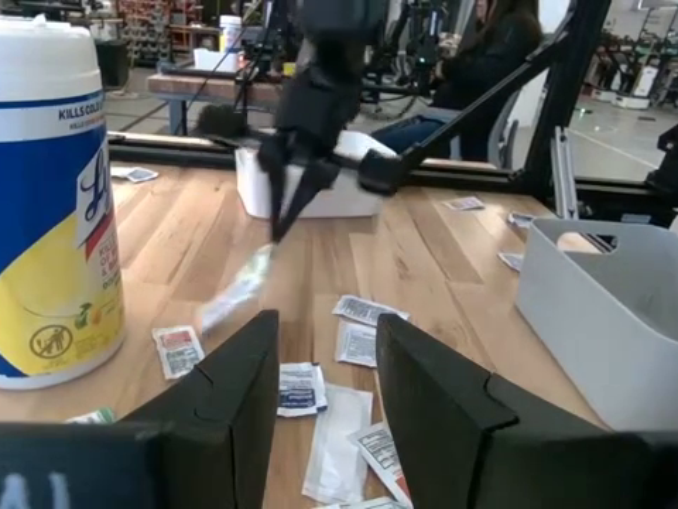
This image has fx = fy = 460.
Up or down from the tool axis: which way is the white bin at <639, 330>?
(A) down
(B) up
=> A
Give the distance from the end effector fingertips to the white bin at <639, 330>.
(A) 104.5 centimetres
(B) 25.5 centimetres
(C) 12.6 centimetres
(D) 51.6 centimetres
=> B
